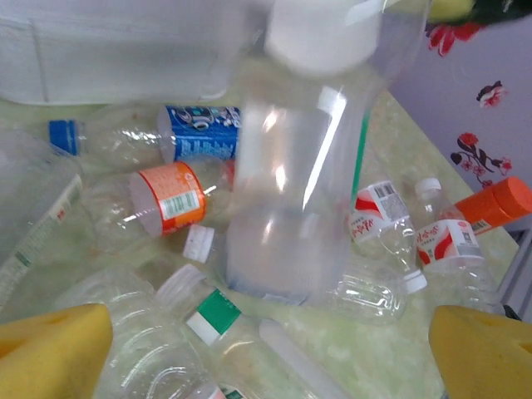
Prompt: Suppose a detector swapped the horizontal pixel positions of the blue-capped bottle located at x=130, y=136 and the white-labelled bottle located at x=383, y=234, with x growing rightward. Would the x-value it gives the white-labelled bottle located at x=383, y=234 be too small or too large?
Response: too small

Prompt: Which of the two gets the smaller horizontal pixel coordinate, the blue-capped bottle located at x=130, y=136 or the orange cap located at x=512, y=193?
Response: the blue-capped bottle

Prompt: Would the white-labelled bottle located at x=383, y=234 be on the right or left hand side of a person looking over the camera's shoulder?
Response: right

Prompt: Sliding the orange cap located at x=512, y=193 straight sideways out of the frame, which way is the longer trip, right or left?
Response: left

